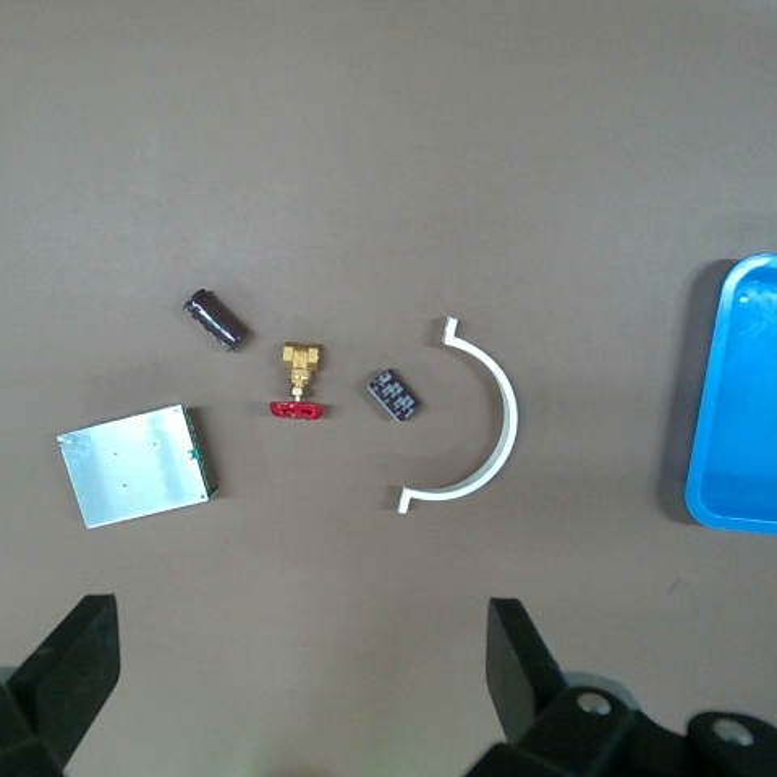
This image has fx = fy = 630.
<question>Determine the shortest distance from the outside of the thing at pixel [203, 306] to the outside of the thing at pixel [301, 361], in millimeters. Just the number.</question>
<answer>38</answer>
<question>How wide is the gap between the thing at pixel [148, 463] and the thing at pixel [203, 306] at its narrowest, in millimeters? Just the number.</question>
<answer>71</answer>
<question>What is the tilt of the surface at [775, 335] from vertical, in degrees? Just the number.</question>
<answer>89</answer>
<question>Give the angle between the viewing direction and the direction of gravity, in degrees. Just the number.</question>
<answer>8</answer>
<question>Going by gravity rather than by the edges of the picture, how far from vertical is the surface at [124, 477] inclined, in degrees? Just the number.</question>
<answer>89</answer>
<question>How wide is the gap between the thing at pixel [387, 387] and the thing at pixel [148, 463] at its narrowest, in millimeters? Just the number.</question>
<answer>174</answer>
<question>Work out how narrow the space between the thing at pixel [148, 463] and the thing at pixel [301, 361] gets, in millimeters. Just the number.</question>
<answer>100</answer>
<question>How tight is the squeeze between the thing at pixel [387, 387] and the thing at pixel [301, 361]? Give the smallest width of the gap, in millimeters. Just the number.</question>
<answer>53</answer>
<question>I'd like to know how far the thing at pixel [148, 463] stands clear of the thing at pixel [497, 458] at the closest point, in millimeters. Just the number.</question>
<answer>183</answer>
